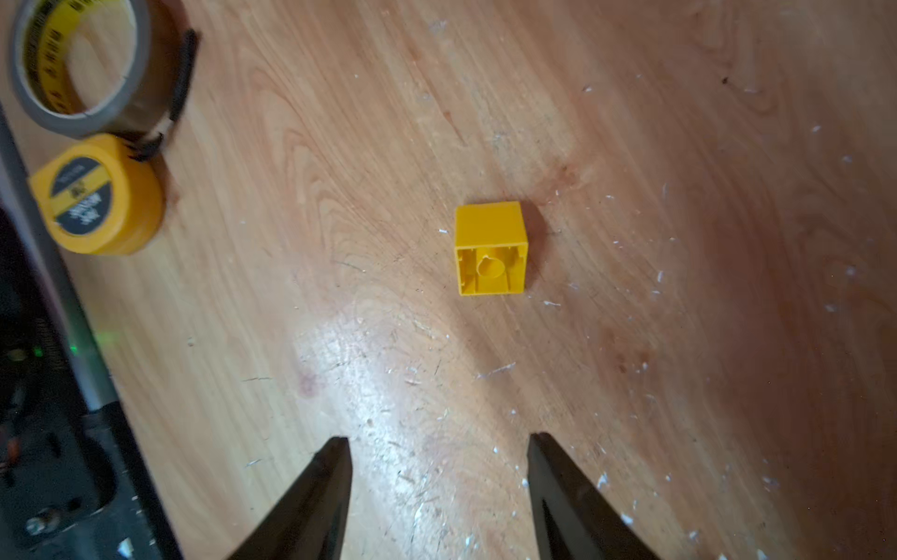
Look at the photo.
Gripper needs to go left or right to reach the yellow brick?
Right
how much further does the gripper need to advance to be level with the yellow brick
~6.5 centimeters
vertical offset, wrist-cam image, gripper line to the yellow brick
Up: 3.6 centimeters
